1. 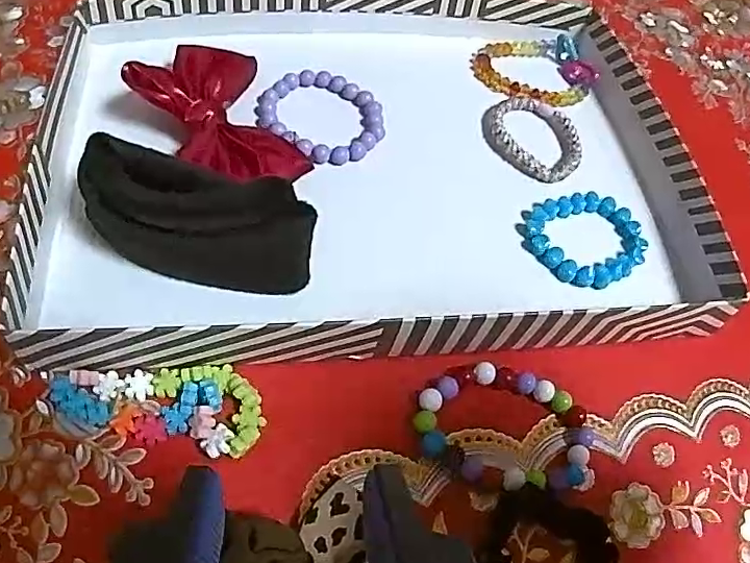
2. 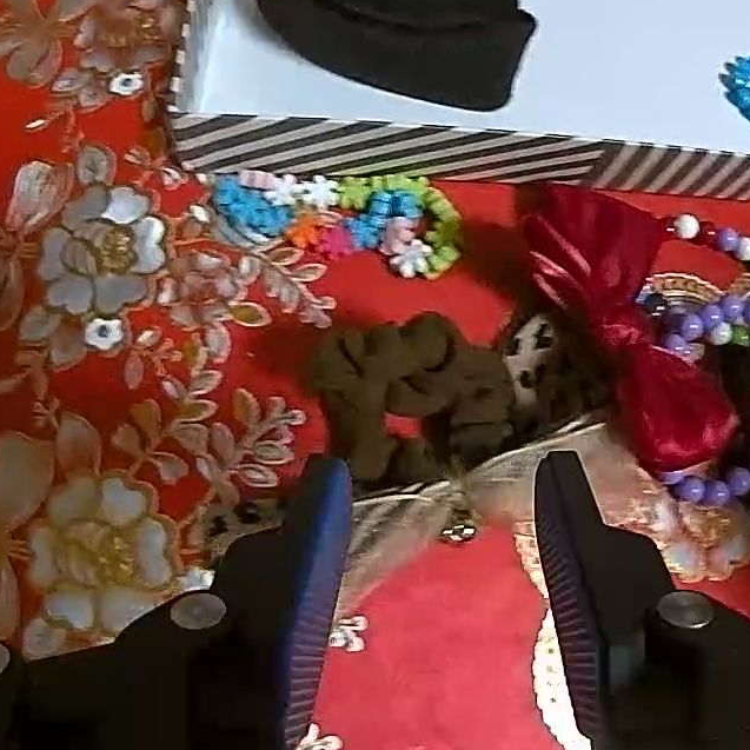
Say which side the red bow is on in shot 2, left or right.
right
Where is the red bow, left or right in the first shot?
left
